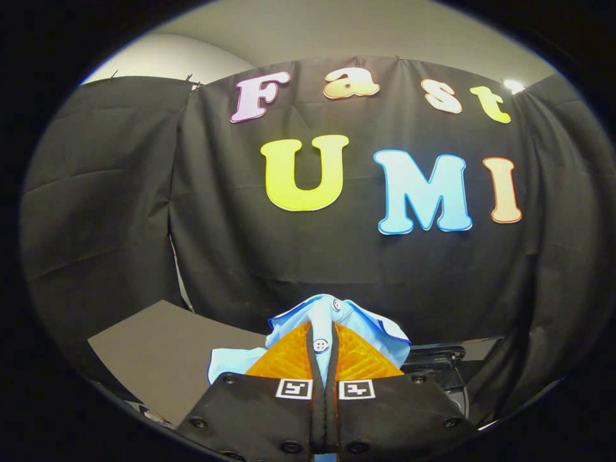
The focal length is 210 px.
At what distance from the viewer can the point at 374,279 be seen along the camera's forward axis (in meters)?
0.633

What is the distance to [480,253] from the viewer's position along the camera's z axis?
553 millimetres

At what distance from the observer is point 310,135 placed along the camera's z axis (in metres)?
0.681

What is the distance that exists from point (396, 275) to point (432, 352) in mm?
405

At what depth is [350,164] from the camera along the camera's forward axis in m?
0.648

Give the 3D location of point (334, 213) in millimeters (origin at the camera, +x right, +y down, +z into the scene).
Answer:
(86, -66, 664)

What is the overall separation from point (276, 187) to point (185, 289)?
659 mm

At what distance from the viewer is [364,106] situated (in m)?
0.629

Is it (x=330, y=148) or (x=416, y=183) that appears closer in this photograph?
(x=416, y=183)

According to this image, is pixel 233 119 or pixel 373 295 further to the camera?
pixel 233 119

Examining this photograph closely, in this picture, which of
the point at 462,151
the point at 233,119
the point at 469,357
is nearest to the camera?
the point at 469,357

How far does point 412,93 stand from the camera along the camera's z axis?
0.566 m

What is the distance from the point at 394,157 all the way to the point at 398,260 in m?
0.384

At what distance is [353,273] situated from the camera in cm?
65.2

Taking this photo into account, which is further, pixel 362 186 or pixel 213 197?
pixel 213 197

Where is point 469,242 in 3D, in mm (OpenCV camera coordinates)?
(560, 45, 558)

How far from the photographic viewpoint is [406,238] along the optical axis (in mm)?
600

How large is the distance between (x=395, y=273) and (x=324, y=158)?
502 mm

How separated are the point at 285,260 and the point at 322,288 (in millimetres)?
171

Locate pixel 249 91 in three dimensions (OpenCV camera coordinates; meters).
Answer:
(-0.292, -0.733, 0.702)

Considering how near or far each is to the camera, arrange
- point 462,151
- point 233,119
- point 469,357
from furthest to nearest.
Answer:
point 233,119 → point 462,151 → point 469,357

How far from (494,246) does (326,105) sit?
35.77 inches

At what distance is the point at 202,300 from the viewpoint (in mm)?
794
